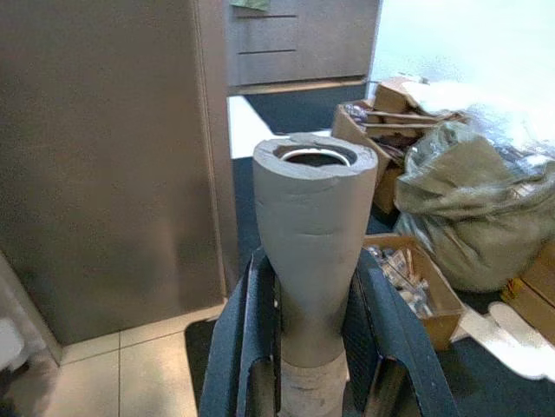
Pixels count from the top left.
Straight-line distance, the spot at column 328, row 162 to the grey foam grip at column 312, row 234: 0.7 in.
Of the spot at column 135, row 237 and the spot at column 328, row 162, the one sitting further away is the spot at column 135, row 237.
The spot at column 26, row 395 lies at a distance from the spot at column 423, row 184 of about 48.3 in.
